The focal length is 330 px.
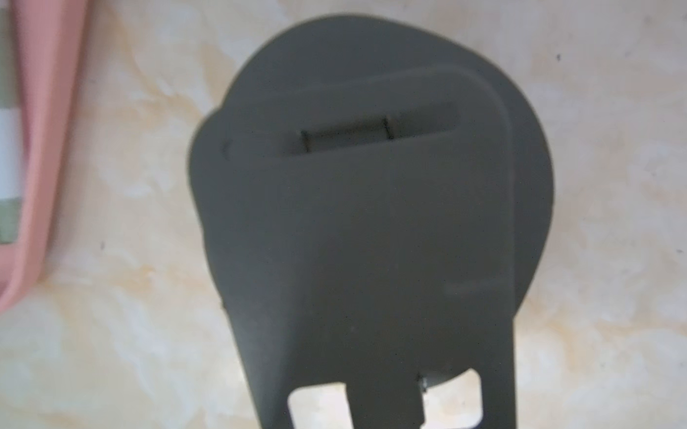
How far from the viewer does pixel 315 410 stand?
0.123m

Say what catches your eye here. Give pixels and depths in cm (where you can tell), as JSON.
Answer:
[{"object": "pink tray", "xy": [41, 153], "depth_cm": 11.9}, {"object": "phone stand", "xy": [363, 234]}, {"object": "table", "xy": [668, 255], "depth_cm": 9.5}]

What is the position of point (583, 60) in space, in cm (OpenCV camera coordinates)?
(7.0, -4.1, 9.3)

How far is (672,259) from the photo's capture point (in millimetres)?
95

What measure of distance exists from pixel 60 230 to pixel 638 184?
0.192m

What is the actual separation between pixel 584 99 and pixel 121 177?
14.7cm

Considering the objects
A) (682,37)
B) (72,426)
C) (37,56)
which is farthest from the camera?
(72,426)

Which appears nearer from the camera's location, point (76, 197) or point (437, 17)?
point (437, 17)

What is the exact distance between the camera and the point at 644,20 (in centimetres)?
9.0

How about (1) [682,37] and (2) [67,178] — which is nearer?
(1) [682,37]

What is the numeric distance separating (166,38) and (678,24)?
0.146 meters

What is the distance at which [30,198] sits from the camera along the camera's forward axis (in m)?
0.122

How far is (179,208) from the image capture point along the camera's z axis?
11.9cm

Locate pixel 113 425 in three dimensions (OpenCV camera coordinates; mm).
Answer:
(-93, 81, 137)

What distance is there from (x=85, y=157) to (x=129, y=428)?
100 mm

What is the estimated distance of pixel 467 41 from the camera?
98 millimetres

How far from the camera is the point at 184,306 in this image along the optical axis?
4.89 inches

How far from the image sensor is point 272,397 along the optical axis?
0.067 meters
